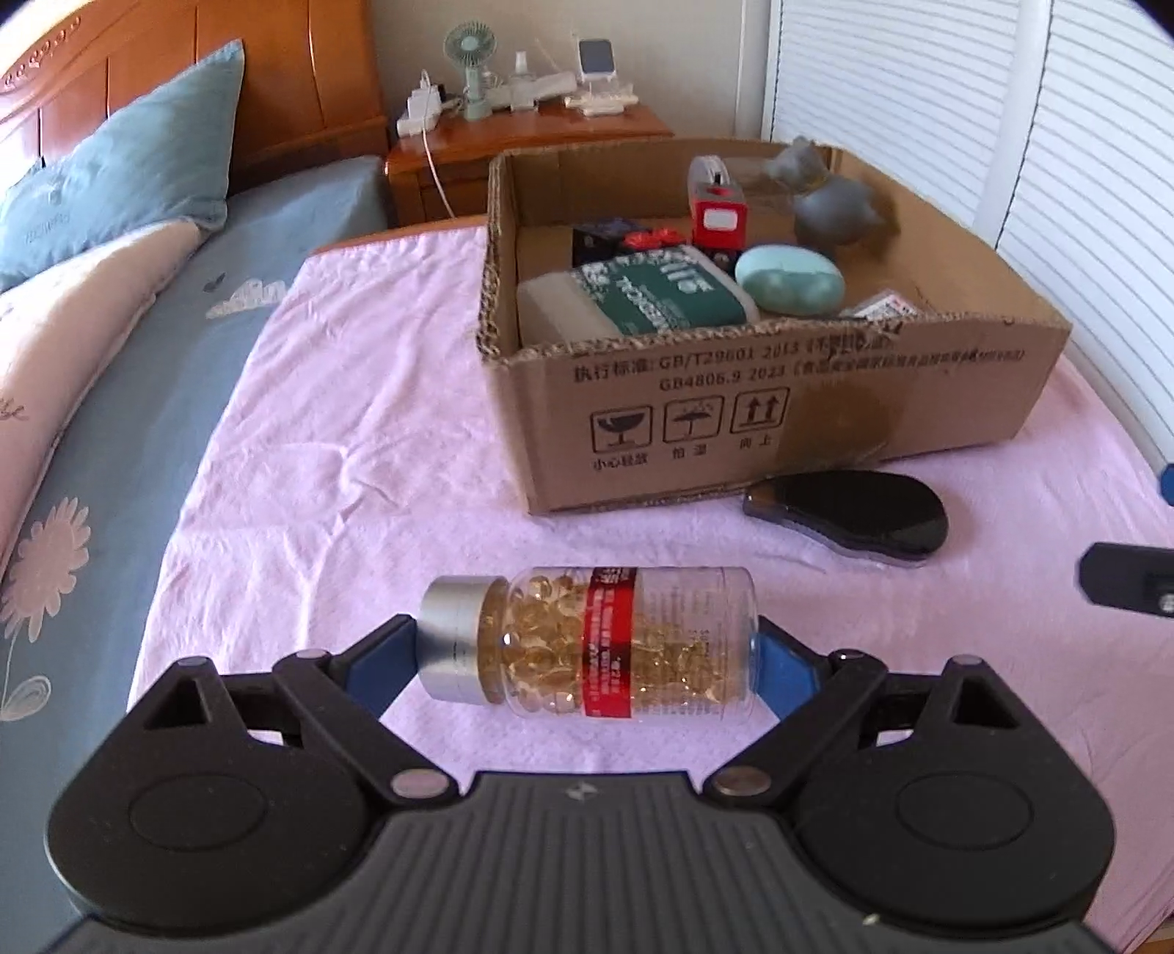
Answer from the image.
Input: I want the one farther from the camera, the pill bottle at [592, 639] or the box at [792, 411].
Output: the box
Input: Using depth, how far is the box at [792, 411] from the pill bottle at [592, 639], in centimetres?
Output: 10.7 cm
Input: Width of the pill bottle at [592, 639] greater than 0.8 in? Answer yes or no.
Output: yes
